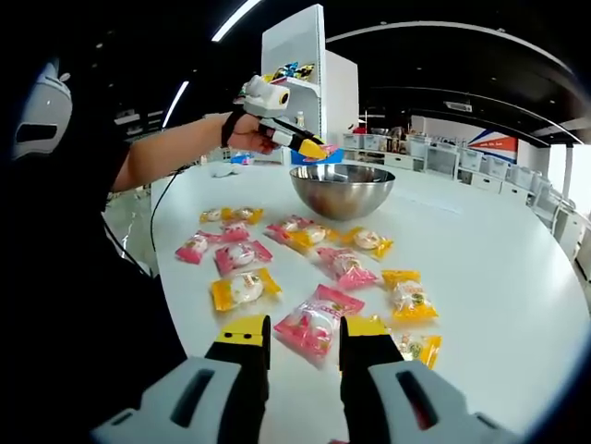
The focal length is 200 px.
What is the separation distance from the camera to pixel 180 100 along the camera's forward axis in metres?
3.967

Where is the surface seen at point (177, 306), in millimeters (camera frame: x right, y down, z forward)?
(-141, 93, 170)

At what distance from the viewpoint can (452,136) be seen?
4890 millimetres

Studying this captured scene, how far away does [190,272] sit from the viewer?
22.7 cm

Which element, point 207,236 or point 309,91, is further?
point 309,91

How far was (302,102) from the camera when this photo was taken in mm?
1181

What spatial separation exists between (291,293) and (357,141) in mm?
2873

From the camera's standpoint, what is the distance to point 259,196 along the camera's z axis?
0.528m

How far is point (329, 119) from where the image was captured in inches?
106.40

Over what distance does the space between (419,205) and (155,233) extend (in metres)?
0.633

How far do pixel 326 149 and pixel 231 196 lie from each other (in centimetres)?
34.0

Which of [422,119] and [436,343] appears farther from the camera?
[422,119]

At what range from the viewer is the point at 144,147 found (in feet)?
0.861

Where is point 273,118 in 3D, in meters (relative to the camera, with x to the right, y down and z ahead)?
(-0.058, -0.201, 0.336)

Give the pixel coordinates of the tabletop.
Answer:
(489, 250)

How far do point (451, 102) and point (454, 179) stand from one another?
187.12 inches

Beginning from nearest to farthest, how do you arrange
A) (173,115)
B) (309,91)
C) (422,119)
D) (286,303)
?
(286,303) → (309,91) → (173,115) → (422,119)

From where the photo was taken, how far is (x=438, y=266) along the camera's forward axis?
0.219 m
